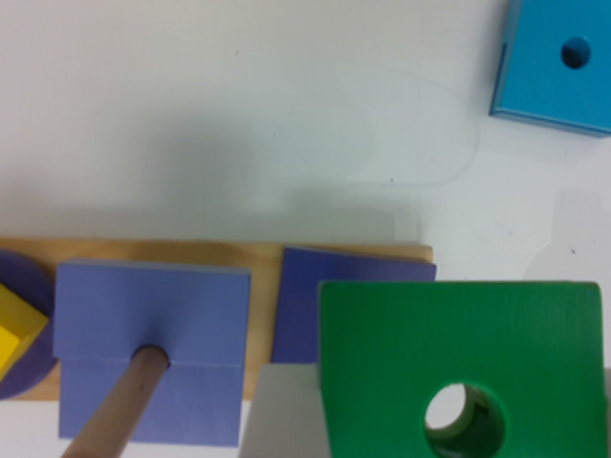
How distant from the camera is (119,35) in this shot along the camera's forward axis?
0.315 m

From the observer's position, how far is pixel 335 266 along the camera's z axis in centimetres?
29.8

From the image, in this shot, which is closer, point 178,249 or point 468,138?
point 178,249

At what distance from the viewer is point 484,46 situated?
329mm

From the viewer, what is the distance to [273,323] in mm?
308

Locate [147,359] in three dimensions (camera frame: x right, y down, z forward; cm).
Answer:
(-6.0, 5.0, 22.2)

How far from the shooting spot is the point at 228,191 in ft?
1.062

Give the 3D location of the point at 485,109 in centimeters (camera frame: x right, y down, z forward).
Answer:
(10.1, -6.7, 33.1)

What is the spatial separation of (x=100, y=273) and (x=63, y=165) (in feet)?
0.359

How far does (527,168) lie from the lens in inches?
13.19

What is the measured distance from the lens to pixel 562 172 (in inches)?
13.26

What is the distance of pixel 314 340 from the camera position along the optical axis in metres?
0.300

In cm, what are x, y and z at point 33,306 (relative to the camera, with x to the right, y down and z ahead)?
(-12.9, 3.7, 28.0)

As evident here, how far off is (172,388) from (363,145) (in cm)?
16.5

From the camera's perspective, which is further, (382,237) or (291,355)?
(382,237)

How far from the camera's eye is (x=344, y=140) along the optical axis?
0.327 metres

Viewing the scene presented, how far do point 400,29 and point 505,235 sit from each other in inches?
5.13

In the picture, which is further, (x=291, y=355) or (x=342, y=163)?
(x=342, y=163)

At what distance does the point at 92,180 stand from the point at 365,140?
0.151 m

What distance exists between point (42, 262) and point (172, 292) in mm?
101

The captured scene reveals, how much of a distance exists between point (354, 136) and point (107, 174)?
0.447 feet
